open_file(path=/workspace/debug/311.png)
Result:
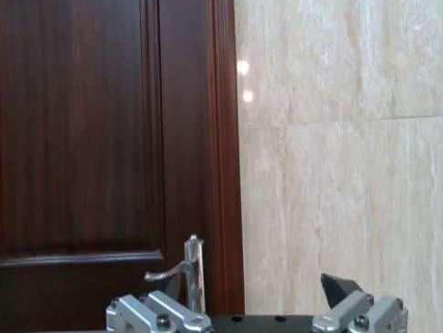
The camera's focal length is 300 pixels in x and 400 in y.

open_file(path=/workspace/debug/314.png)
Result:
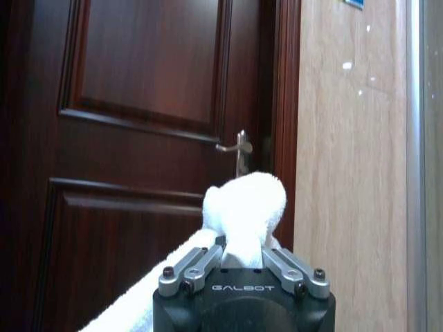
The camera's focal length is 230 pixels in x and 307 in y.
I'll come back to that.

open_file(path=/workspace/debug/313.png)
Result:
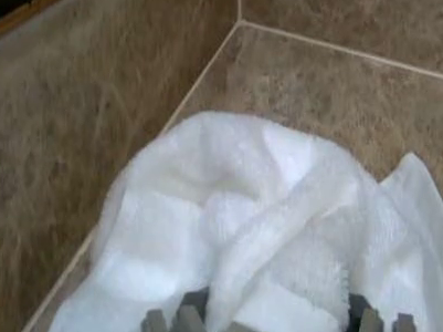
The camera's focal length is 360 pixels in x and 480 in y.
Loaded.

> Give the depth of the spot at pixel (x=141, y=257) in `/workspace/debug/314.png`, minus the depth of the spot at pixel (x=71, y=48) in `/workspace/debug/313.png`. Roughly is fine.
40 cm
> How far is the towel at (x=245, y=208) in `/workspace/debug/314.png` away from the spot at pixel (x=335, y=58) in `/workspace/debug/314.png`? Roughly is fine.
Approximately 70 cm
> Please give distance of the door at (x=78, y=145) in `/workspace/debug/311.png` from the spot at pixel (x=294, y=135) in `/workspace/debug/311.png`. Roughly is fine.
Approximately 51 cm
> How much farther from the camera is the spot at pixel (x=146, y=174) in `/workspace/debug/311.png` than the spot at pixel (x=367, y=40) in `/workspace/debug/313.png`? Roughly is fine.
28 cm
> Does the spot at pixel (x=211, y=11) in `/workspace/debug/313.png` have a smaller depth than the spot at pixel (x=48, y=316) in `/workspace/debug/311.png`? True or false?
True
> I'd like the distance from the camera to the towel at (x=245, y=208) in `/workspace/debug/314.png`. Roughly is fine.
Approximately 20 cm
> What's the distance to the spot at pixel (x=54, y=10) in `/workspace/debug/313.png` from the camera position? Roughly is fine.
Approximately 21 cm
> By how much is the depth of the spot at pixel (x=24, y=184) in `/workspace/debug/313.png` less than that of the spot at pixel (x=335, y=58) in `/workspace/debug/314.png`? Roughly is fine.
52 cm
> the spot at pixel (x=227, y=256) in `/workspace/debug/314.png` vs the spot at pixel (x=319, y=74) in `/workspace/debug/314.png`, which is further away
The spot at pixel (x=319, y=74) in `/workspace/debug/314.png`
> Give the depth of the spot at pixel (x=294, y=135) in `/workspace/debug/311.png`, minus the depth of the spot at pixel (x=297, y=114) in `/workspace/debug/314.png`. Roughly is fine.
-10 cm
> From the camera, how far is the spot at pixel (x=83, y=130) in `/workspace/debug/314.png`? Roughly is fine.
Approximately 60 cm
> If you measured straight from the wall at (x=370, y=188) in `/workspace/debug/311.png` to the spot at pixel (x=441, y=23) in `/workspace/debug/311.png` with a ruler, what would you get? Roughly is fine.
Approximately 27 cm
